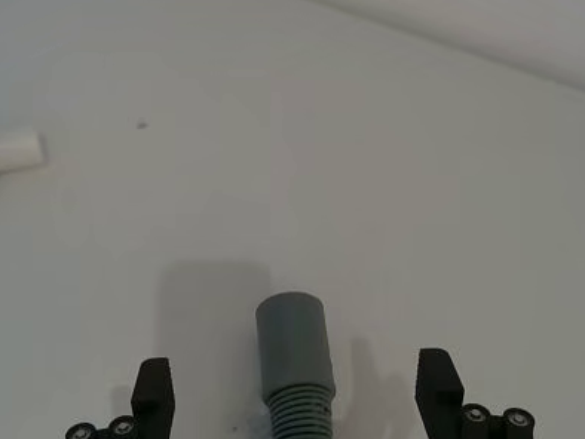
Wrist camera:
1. Find the depth of point [483, 343]. Give it in cm. No need to be exact. Just the number.
25
2. Find a smooth grey cuff. Give the pixel, then the depth in cm.
[294, 332], 20 centimetres
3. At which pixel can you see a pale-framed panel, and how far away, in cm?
can't see any pale-framed panel
